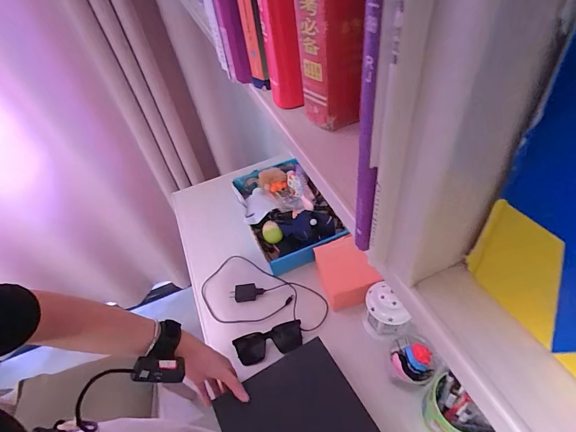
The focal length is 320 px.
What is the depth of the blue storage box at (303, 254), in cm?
84.7
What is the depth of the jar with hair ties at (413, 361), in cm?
56.8
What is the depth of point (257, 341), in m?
0.634
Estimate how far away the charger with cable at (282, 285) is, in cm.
72.2
